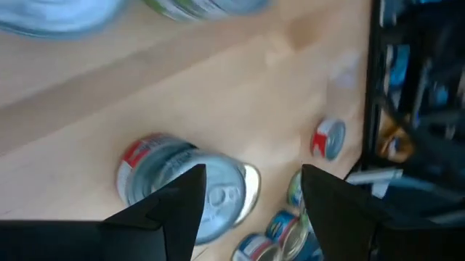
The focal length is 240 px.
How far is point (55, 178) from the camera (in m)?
0.18
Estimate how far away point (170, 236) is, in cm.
6.3
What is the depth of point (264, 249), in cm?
36.5
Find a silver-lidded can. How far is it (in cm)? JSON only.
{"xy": [257, 249], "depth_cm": 36.5}
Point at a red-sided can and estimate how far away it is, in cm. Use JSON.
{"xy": [327, 144], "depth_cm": 44.4}
